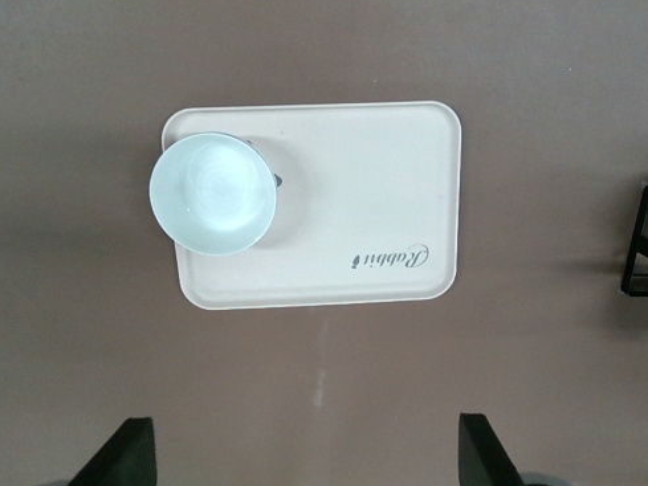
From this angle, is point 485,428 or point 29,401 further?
point 29,401

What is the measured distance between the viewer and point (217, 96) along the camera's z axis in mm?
517

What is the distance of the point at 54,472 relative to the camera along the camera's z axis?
2.154 feet

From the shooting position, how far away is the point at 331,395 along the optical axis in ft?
2.07

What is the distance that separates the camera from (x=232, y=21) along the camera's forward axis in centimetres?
49.5

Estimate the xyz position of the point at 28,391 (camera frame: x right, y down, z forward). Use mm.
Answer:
(-349, 175, 619)

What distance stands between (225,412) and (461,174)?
15.68 inches

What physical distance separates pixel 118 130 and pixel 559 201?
1.569ft

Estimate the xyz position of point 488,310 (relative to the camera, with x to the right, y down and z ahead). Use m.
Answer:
(0.194, 0.080, 0.600)

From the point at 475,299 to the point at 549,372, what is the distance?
0.474ft

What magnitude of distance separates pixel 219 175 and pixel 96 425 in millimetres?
356

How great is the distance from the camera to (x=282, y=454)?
2.156ft

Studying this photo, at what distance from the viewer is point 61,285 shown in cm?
57.8

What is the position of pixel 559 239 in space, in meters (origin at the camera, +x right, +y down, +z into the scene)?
(0.269, -0.005, 0.575)

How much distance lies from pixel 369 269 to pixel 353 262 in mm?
20

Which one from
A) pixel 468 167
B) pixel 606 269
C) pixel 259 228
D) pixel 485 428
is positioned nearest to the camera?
pixel 485 428

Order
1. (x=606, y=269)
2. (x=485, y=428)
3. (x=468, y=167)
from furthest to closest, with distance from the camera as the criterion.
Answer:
(x=606, y=269) > (x=468, y=167) > (x=485, y=428)

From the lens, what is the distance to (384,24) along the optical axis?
19.64 inches

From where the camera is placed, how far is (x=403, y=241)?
0.57m

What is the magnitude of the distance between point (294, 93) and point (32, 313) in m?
0.38

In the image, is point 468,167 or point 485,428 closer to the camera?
point 485,428

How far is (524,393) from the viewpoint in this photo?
0.64m

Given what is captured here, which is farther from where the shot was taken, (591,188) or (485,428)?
(591,188)
